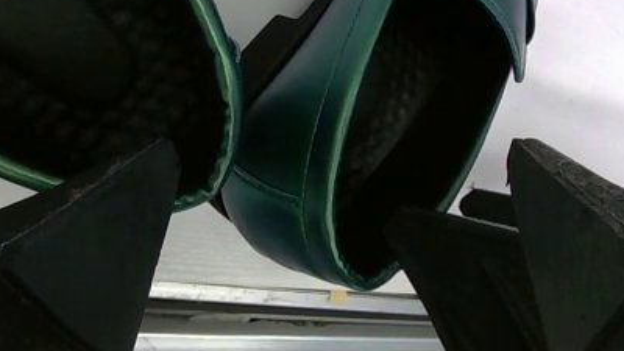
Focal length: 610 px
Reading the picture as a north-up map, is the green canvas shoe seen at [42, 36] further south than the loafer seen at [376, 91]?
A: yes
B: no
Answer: B
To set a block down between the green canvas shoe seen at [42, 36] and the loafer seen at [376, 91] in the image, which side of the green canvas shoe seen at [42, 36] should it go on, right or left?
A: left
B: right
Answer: B
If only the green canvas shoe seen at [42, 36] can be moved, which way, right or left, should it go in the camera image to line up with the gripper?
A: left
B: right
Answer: B
